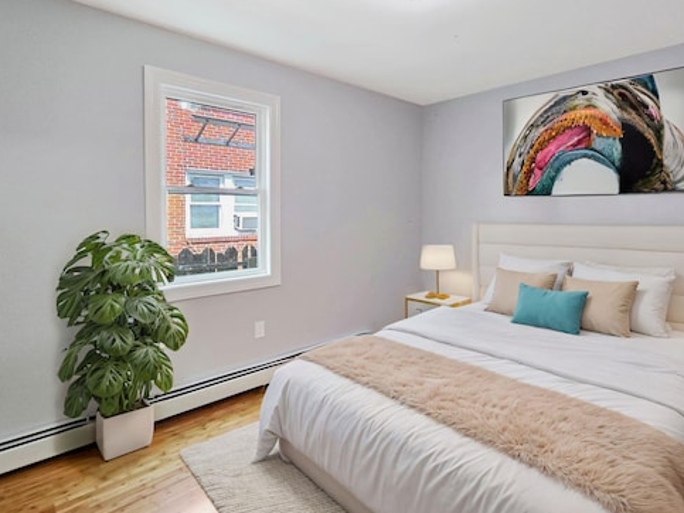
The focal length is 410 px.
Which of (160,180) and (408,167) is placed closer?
(160,180)

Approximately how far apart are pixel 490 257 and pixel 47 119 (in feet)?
11.1

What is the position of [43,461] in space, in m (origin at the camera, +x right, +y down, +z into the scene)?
(-1.65, 1.13, 2.42)

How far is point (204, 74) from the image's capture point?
9.56 feet

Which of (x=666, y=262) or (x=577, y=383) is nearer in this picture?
(x=577, y=383)

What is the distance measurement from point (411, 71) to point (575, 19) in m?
1.31

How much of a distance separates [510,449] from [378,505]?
0.58 m

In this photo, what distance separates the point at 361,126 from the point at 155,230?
2.10 meters

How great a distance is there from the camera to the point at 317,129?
356 centimetres

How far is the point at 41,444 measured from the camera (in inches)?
94.4

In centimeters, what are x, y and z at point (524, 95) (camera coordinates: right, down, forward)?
(162, -142, 348)

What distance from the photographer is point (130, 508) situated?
2.02m

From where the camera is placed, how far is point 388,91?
3956 mm

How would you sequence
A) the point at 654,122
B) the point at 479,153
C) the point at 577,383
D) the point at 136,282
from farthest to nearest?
the point at 479,153 → the point at 654,122 → the point at 136,282 → the point at 577,383

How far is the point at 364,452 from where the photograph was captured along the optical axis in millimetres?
1653

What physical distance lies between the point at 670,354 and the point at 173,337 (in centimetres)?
273

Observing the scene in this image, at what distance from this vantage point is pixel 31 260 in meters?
2.36

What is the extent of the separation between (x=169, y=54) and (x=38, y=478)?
258cm

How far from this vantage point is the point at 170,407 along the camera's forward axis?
2.83 meters

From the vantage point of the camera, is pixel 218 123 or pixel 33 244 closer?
pixel 33 244

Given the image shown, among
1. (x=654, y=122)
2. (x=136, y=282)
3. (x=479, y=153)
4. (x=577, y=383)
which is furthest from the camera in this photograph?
(x=479, y=153)

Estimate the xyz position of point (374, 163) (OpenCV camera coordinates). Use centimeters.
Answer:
(34, -92, 402)

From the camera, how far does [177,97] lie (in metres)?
2.90
